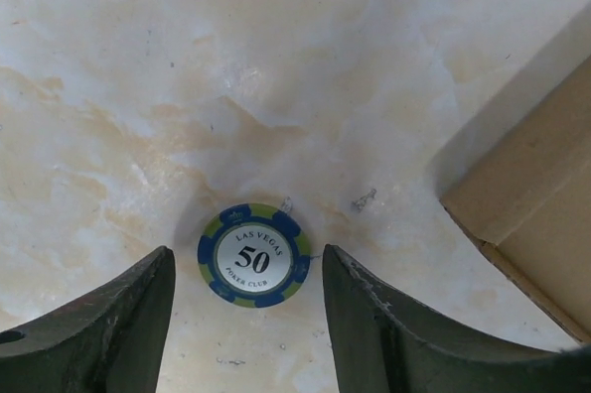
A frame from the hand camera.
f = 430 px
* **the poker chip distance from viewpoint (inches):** 6
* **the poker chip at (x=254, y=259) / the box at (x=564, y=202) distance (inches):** 4
